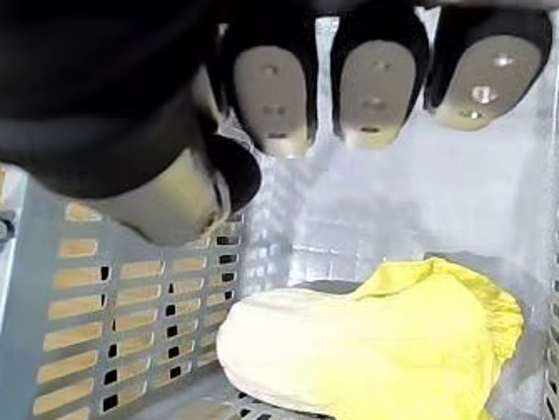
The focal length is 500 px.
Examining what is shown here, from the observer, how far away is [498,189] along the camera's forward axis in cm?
30.9

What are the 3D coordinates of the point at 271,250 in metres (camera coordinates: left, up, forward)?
(0.006, -0.029, 0.368)

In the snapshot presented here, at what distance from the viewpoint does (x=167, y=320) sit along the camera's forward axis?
0.30m

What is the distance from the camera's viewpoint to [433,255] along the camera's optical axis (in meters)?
0.32

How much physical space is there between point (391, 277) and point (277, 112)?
21.0 centimetres

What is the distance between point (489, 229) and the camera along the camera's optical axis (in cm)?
31.0

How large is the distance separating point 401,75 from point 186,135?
3.8cm

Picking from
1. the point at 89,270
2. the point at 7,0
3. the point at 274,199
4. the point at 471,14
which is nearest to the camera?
the point at 7,0

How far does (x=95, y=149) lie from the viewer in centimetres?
6.8

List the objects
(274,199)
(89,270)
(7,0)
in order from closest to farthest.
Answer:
(7,0), (89,270), (274,199)

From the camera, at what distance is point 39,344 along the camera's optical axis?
0.24 m

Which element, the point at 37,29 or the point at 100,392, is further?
the point at 100,392

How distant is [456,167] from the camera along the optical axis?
0.32 meters

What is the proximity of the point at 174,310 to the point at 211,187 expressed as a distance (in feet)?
0.73

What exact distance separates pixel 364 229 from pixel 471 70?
0.866 ft

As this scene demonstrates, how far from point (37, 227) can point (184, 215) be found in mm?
155

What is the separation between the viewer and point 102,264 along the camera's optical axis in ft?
0.87

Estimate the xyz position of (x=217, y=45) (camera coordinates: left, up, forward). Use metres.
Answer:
(0.010, 0.027, 0.081)

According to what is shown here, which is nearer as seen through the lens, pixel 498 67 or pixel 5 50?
pixel 5 50

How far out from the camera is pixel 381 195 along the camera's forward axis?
340 millimetres

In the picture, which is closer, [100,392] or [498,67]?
[498,67]

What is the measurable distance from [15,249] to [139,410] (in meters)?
0.12

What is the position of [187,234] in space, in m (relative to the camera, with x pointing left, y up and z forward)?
(0.020, -0.005, 0.111)
